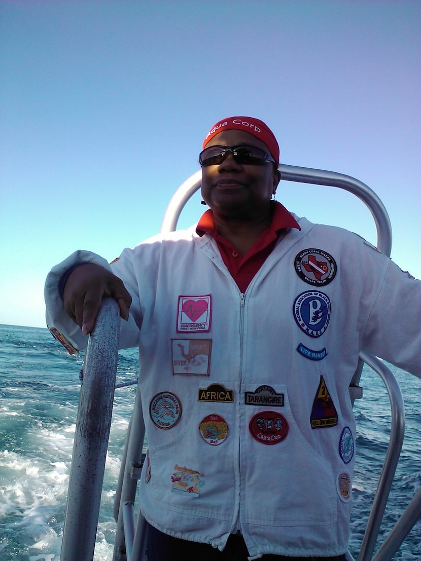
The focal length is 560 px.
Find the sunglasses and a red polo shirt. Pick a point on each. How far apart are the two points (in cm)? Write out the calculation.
Sunglasses: pixel (237, 153), depth ≈ 108.7 cm
Red polo shirt: pixel (255, 251), depth ≈ 102.1 cm
Offset across the image ≈ 19.4 cm
Depth offset = 108.7 − 102.1 = 6.6 cm
Straight-line distance = √(offset across the image² + depth offset²) = √(19.4² + 6.6²) = 20.5 cm
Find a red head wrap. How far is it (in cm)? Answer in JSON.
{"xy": [248, 127], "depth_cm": 112.3}
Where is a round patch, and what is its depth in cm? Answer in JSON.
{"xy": [312, 312], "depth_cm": 94.6}
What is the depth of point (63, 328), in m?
0.825
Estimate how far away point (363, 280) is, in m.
0.995
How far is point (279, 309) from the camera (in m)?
0.944
